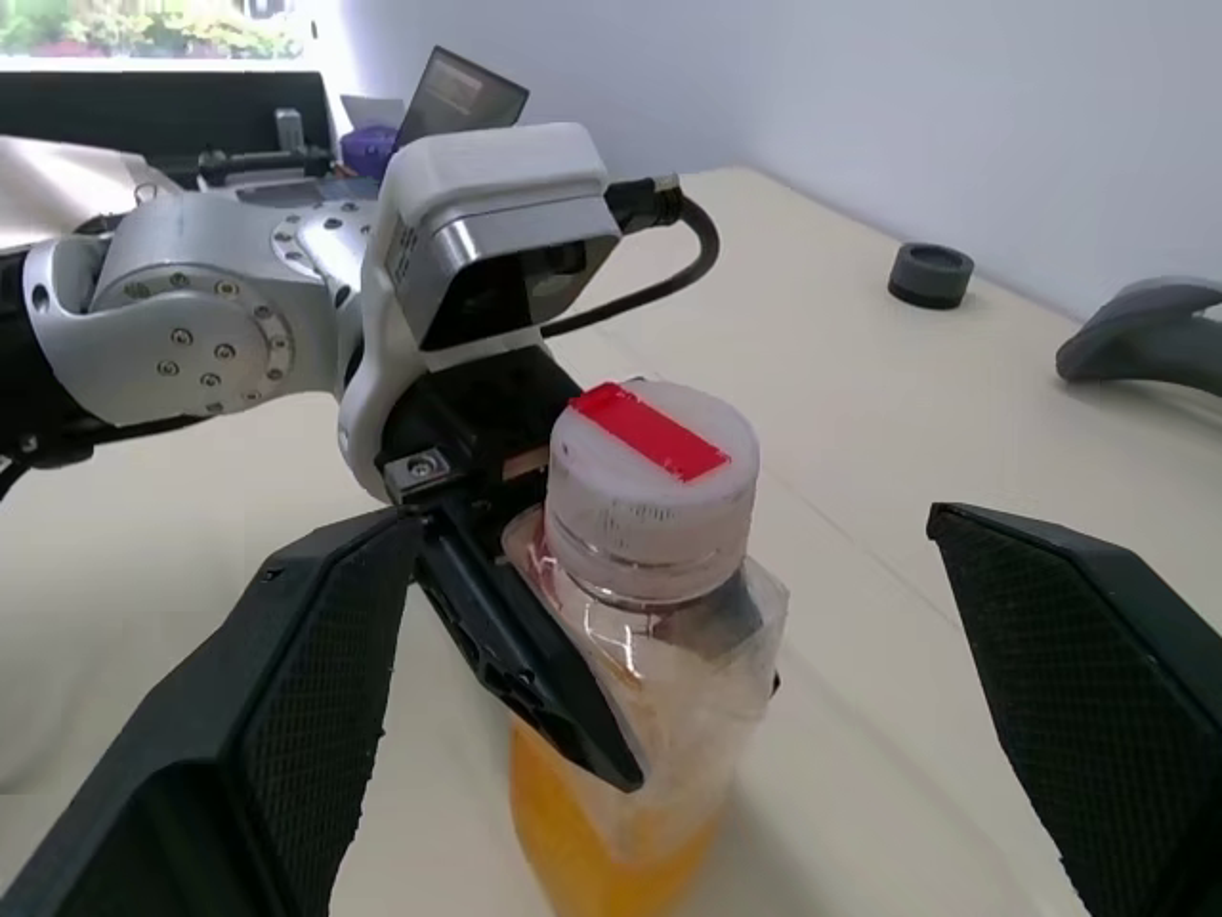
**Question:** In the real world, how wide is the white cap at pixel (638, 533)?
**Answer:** 1.5 inches

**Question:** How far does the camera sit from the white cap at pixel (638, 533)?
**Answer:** 5.3 inches

